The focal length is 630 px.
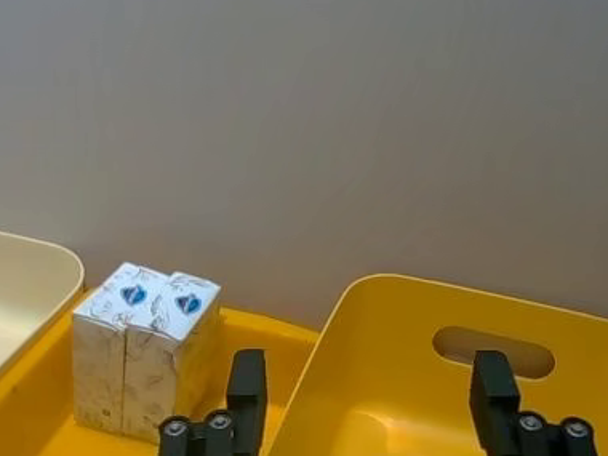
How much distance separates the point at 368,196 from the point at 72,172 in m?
0.211

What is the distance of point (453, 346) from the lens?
1.392ft

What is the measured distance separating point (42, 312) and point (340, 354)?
25.4 centimetres

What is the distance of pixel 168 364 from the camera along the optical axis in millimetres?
377

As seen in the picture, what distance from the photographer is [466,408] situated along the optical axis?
433 millimetres

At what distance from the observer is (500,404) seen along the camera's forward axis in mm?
151

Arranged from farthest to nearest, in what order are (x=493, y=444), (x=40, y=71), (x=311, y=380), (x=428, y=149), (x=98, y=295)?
(x=40, y=71)
(x=98, y=295)
(x=428, y=149)
(x=311, y=380)
(x=493, y=444)

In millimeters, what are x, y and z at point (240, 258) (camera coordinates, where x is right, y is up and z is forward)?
(-44, -22, 444)

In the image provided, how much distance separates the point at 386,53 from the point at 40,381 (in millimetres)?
288

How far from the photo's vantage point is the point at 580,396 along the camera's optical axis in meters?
0.407

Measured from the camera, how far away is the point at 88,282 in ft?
1.627

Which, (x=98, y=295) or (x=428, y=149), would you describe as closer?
(x=428, y=149)

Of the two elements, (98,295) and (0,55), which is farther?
(0,55)

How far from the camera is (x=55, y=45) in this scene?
0.406 m

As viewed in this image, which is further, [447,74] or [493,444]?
[447,74]

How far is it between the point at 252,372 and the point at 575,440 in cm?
7.8

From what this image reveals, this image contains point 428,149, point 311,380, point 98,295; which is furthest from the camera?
point 98,295

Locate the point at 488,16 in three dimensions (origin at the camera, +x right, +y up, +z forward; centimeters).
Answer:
(9.5, 10.9, 32.3)

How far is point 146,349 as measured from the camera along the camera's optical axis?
0.376 m

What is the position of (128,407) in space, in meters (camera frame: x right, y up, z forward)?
(-0.112, -0.115, 0.405)

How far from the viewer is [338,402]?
43.5cm

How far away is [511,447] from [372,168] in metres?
0.257

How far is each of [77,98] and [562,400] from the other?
1.245 ft
